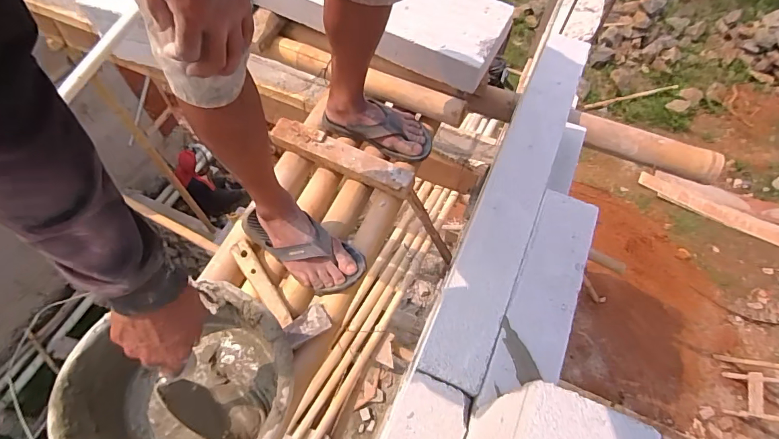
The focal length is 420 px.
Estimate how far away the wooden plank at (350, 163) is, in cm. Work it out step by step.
Edge pixels: (273, 128), (411, 186)
Actual size ≈ 31.5 cm
Size in pixels = √((411 - 273)² + (186 - 128)²) = 150 px
Depth = focal length × actual size / size in pixels = 420 × 31.5 / 150 = 88.2 cm
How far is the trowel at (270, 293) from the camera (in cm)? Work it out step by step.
Edge pixels: (243, 240), (309, 340)
Actual size ≈ 21.5 cm
Size in pixels = √((309 - 243)² + (340 - 240)²) = 120 px
Depth = focal length × actual size / size in pixels = 420 × 21.5 / 120 = 75.2 cm
